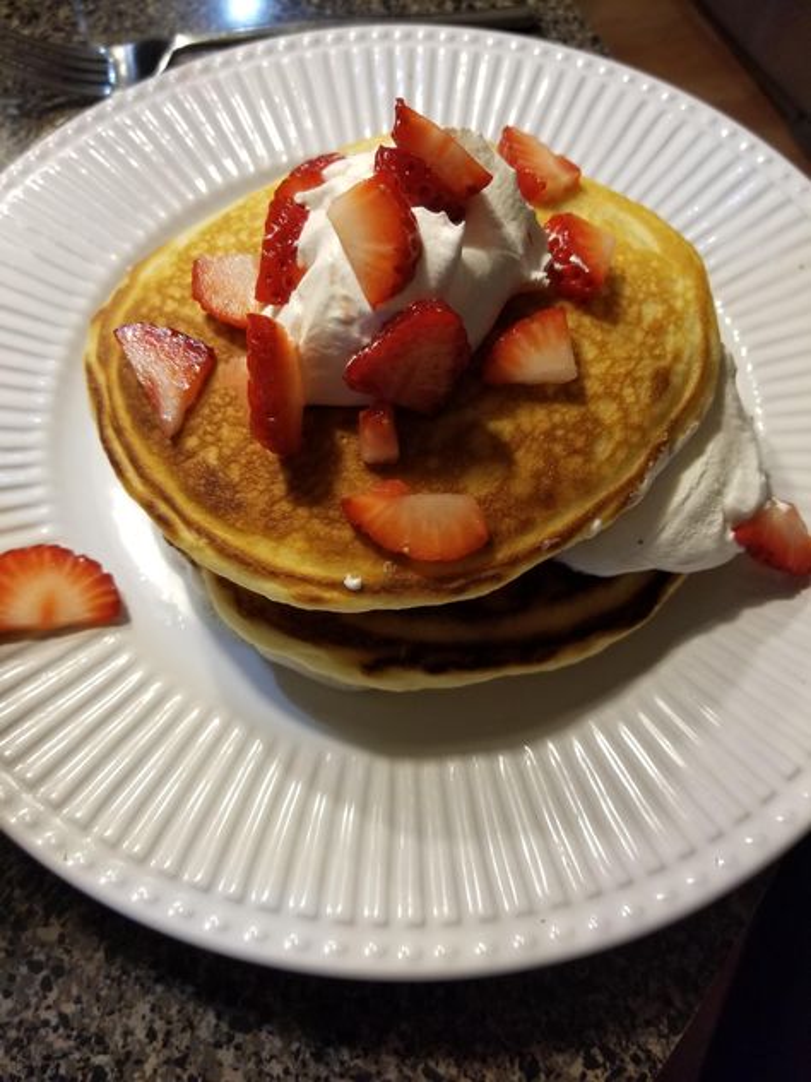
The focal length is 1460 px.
How long does the sliced strawberry at (x=286, y=231) measure from end to end?
A. 1.2 inches
B. 0.7 inches
C. 0.4 inches
A
Could you tell me whether the whipped cream dollop at (x=438, y=273) would fit into a gap 4.7 inches wide?
A. No
B. Yes
B
Say the depth of the bottom pancake at (x=447, y=632).
A. 2.5 inches
B. 1.1 inches
C. 12.0 inches
D. 5.5 inches
C
